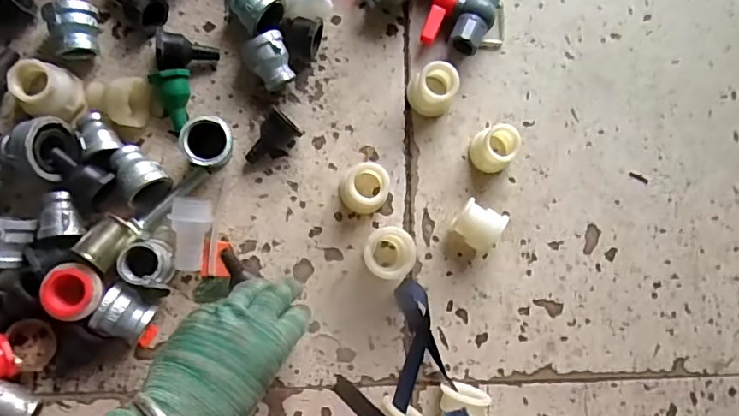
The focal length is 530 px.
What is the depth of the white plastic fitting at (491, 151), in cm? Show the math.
Opposite edges: (468, 148), (520, 148)
True size ≈ 4.7 cm
Apparent size = 520 − 468 = 52 px
Depth = focal length × true size / apparent size = 530 × 4.7 / 52 = 47.9 cm
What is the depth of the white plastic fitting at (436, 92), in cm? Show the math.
Opposite edges: (433, 61), (433, 117)
True size ≈ 5.1 cm
Apparent size = 117 − 61 = 56 px
Depth = focal length × true size / apparent size = 530 × 5.1 / 56 = 48.3 cm
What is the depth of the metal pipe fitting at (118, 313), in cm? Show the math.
Opposite edges: (134, 289), (104, 336)
True size ≈ 4.5 cm
Apparent size = √((134 − 104)² + (336 − 289)²) = 56 px
Depth = focal length × true size / apparent size = 530 × 4.5 / 56 = 42.6 cm
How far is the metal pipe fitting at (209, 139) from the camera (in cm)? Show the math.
Opposite edges: (178, 143), (233, 143)
True size ≈ 4.6 cm
Apparent size = 233 − 178 = 55 px
Depth = focal length × true size / apparent size = 530 × 4.6 / 55 = 44.3 cm
